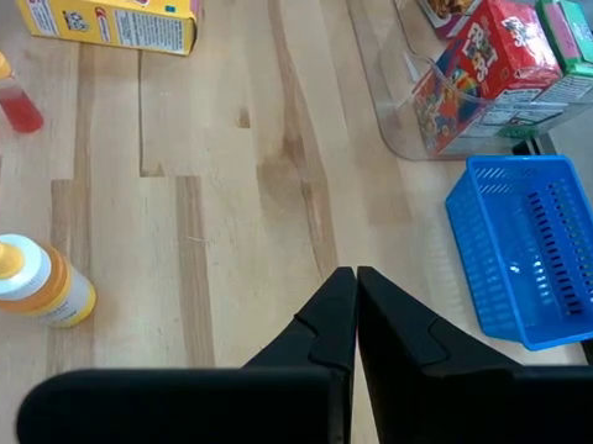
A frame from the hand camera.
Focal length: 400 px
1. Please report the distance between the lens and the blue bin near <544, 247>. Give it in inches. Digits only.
14.1
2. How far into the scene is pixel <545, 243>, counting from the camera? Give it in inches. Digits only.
14.1
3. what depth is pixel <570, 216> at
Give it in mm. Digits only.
336
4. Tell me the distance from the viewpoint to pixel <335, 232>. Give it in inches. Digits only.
12.9
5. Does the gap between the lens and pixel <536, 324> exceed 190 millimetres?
Yes
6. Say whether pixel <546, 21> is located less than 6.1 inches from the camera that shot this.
No
